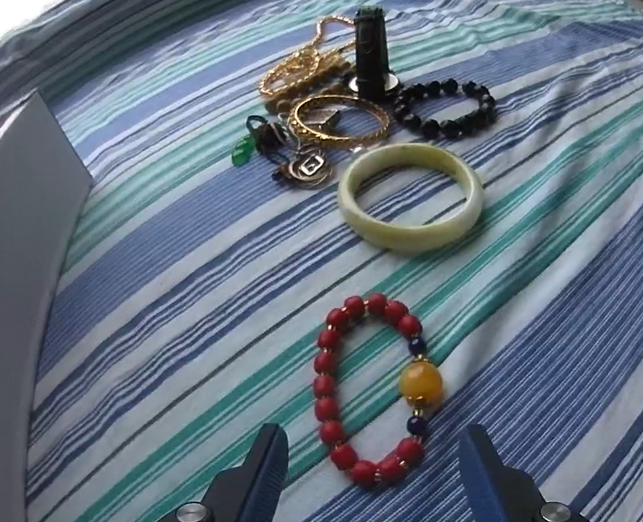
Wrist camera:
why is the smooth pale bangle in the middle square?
it's not square, it's round.
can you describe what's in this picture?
several bracelets and other pieces of jewelry are laid out on a striped fabric in blue, green and white. a beaded one sits nearest the camera between two dark gripper fingers, with a pale bangle behind it and a small pile of gold and dark pieces at the back. a plain pale surface runs along the left edge.
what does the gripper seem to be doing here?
it looks like it's reaching toward the red beaded bracelet, probably to pick it up.
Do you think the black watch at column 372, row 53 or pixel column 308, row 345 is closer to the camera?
pixel column 308, row 345
